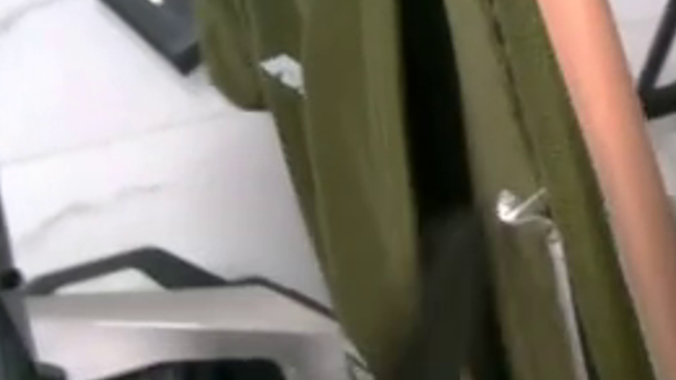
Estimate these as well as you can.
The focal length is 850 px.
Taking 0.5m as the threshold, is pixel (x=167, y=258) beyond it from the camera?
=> Yes
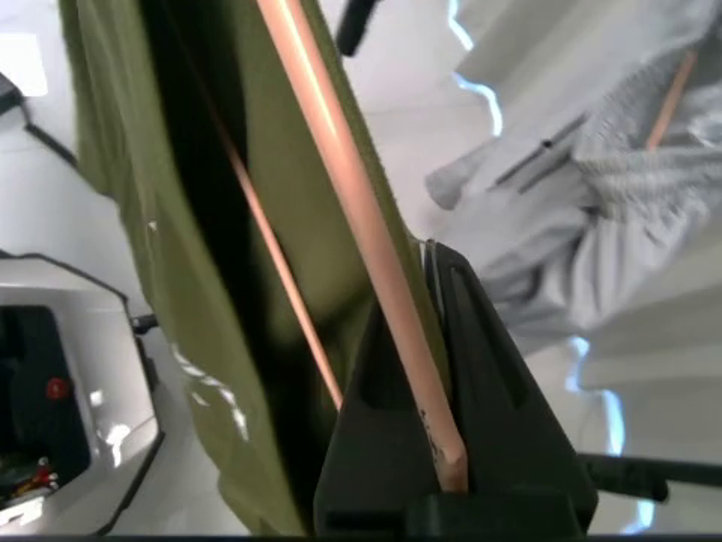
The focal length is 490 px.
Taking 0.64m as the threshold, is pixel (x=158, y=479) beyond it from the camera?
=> Yes
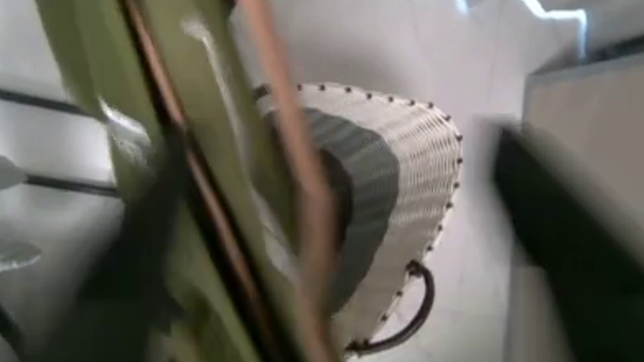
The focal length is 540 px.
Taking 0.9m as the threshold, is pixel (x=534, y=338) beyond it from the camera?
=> Yes
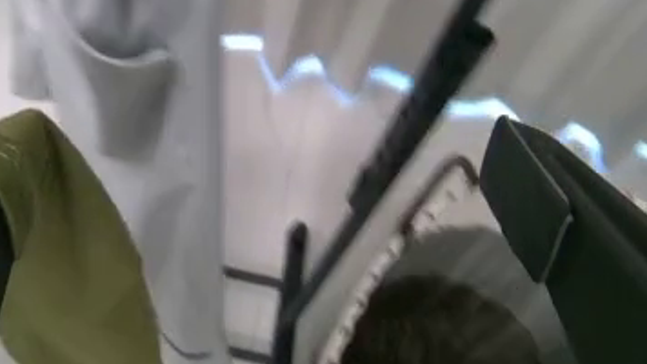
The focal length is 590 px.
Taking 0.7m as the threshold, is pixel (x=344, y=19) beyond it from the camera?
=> Yes
